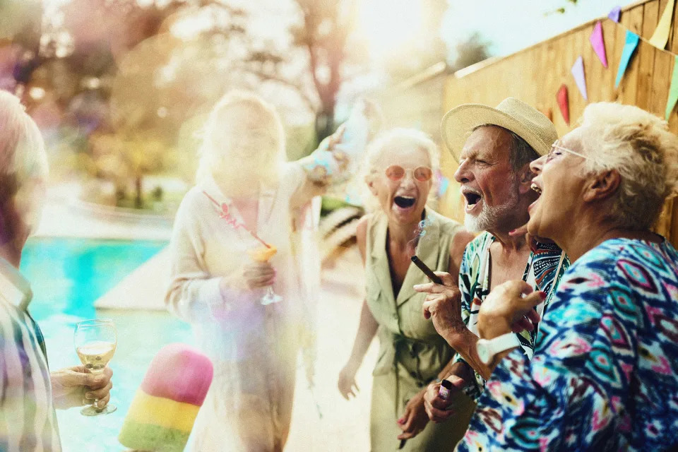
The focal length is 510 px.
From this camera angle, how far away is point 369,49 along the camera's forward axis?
4180 millimetres

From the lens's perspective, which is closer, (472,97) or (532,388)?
(532,388)

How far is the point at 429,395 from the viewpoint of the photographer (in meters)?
1.68

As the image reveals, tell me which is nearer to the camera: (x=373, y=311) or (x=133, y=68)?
(x=373, y=311)

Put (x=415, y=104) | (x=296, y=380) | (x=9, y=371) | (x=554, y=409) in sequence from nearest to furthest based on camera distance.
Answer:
(x=554, y=409) → (x=9, y=371) → (x=296, y=380) → (x=415, y=104)

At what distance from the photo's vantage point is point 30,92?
3.61 metres

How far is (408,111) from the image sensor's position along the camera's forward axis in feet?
15.5

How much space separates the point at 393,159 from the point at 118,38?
2.73m

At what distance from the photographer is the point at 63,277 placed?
17.5ft

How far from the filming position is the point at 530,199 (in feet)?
5.48

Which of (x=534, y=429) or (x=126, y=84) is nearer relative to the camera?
(x=534, y=429)

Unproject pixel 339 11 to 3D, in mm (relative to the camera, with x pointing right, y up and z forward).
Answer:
(3, 1714, 4055)

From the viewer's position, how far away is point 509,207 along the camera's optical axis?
165 centimetres

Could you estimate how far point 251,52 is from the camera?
3.94 metres

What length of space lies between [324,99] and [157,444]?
2.80 meters

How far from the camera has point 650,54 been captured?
2.07m

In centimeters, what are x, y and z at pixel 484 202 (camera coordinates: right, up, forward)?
(48, 8, 168)

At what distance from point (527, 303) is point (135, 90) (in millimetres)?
3802

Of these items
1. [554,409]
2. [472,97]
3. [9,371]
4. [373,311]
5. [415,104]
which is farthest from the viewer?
[415,104]

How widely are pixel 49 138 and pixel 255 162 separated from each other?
9.23 ft

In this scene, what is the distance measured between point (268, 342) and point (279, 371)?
6.0 inches

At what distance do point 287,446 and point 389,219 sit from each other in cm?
145

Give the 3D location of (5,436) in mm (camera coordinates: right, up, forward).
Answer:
(-668, -421, 1016)
